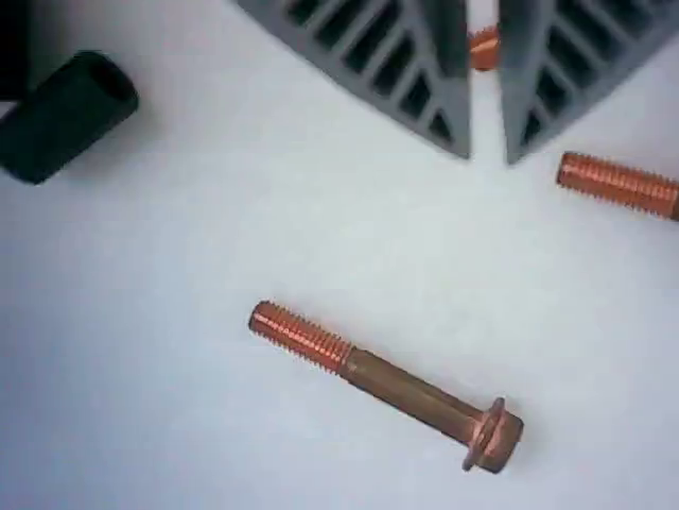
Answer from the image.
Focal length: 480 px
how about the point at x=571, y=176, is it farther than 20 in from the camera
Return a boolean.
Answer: false
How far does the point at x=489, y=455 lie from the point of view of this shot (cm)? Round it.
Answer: 24 cm
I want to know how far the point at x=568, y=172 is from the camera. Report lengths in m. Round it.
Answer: 0.27 m
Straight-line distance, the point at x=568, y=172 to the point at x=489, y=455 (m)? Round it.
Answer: 0.16 m
